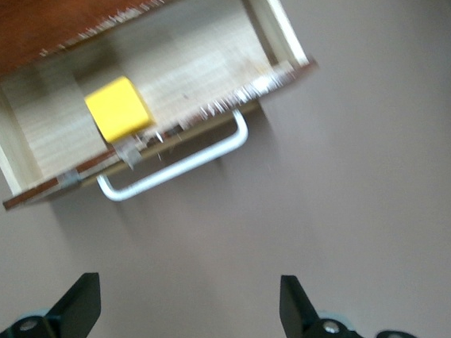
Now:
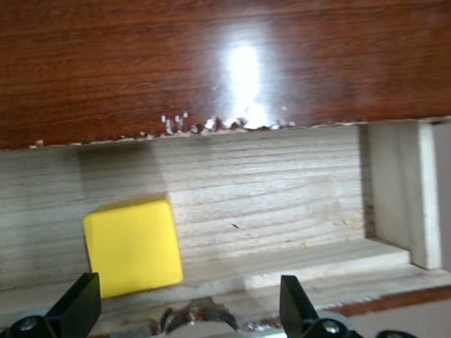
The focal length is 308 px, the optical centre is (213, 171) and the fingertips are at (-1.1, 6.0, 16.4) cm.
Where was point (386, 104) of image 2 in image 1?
out of view
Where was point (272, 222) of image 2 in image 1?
[209, 88]
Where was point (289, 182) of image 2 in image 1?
[211, 58]
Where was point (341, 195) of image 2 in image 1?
[248, 54]
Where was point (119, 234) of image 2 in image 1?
[106, 103]
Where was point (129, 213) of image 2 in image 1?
[107, 90]
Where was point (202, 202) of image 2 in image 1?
[160, 89]
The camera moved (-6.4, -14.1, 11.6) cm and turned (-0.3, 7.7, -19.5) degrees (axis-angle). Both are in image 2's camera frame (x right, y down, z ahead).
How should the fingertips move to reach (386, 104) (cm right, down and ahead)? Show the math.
Same point in image 1: out of view, so can't triangulate
Depth by eye ~ 14.9 cm
Right of the camera = (x - centre x) * depth / focal length = (386 - 213) * 14.9 / 308 = 8.4 cm
Down from the camera = (y - centre y) * depth / focal length = (104 - 171) * 14.9 / 308 = -3.2 cm
From the fingertips = (right, down, depth) - fingertips = (8.4, -3.2, 14.9) - (-1.1, 6.0, 16.4) = (9.5, -9.2, -1.5) cm
If I closed now, would that point be between the fingertips? no
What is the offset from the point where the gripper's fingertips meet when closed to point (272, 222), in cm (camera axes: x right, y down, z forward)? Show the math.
Same point in image 1: (209, 88)
Lens distortion: small
Corrected for the turn = (209, 88) rotated by (0.3, -7.7, 19.5) degrees = (197, 82)
Parallax in y = 82 - 222 = -140 px
Pixels from centre = 82 - 171 = -89 px
Depth = (focal length * move down - pixels from centre * move ahead) / parallax = (308 * (-14.1) - (-89) * 11.6) / (-140) = (-4342.8 - (-1032.4)) / (-140) = -3310.4 / (-140) = 23.6 cm
Right of the camera = (x - centre x) * depth / focal length = (272 - 213) * 23.6 / 308 = 4.5 cm
Down from the camera = (y - centre y) * depth / focal length = (222 - 171) * 23.6 / 308 = 3.9 cm
From the fingertips = (right, down, depth) - fingertips = (4.5, 3.9, 23.6) - (-1.1, 6.0, 16.4) = (5.6, -2.1, 7.2) cm
If I closed now, would that point be between the fingertips? no
